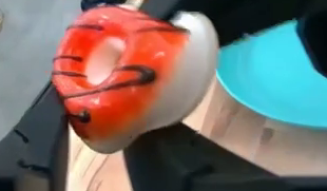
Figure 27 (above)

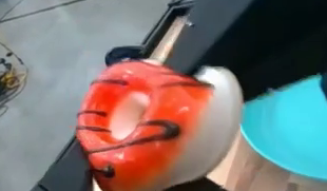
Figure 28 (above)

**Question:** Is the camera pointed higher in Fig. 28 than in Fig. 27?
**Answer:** yes

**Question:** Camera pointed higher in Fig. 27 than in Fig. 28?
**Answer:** no

